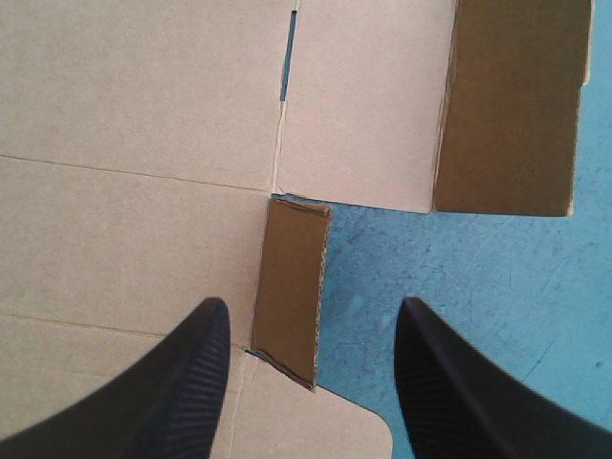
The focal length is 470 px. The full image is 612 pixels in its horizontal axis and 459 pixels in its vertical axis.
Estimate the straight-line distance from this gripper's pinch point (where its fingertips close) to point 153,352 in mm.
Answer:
44

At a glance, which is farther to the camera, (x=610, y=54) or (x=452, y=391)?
(x=610, y=54)

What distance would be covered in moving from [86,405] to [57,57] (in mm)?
304

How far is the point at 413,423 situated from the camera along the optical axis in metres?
0.105

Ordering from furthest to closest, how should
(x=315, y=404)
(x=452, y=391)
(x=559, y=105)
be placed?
1. (x=315, y=404)
2. (x=559, y=105)
3. (x=452, y=391)

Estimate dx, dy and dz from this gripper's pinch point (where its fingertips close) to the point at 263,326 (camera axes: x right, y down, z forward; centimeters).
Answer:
(-2.6, 4.0, 16.5)

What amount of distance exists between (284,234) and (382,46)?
14.4cm

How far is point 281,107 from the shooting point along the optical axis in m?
0.313

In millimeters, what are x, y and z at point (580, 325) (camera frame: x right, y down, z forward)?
(175, 75, 303)

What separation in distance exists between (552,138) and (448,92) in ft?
0.329

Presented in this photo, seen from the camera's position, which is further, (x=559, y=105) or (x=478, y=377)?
(x=559, y=105)

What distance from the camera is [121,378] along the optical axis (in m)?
0.082

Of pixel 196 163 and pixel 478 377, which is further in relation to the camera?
pixel 196 163

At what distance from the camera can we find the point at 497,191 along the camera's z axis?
25.4 cm

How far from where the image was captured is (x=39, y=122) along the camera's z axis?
1.027 ft

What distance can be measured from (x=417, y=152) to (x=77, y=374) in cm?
26.0

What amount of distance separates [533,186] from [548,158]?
0.050ft

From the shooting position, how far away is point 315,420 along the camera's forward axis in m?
0.301

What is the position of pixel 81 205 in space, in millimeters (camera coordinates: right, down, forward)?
(-145, -1, 310)

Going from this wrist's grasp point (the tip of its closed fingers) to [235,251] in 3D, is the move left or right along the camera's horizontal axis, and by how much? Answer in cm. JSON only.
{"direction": "left", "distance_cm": 4.6}

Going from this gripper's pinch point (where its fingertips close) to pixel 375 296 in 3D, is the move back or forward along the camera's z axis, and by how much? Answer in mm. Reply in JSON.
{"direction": "forward", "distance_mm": 183}

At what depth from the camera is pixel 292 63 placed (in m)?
0.315

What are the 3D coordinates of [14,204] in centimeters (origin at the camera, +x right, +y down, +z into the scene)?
(-18.8, -0.2, 31.0)

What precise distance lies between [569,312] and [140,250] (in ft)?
0.912

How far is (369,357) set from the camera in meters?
0.303

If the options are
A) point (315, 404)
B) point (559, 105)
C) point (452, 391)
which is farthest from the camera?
point (315, 404)

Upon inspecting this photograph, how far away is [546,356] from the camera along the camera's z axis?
0.991ft
